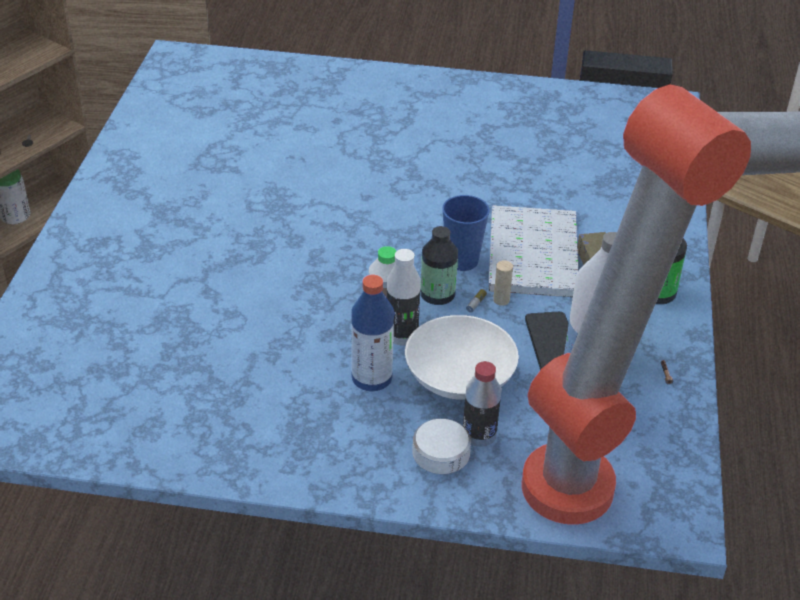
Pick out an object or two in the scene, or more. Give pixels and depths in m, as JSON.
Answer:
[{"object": "phone", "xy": [547, 335], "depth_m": 2.025}, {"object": "bottle", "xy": [439, 268], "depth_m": 2.035}]

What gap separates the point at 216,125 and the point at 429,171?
1.466 feet

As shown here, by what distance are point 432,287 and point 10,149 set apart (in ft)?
4.82

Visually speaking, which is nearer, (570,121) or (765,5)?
(570,121)

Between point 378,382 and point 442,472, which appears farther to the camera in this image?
point 378,382

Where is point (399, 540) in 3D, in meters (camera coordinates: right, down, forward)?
(-0.001, 0.532, 2.752)

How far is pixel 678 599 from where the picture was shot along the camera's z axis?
104.35 inches

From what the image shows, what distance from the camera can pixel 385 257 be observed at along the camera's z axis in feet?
6.51

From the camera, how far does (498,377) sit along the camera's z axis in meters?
1.94

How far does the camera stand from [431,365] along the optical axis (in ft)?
6.47

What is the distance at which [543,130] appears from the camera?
2.49m

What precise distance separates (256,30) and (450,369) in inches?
108.63

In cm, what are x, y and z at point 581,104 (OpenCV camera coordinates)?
(37.5, -40.4, 256.9)

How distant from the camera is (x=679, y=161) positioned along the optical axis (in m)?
1.40

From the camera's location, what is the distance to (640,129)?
1.45 meters

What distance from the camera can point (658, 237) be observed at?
1484mm

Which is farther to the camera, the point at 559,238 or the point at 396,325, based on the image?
the point at 559,238

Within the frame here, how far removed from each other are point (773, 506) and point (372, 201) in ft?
4.08
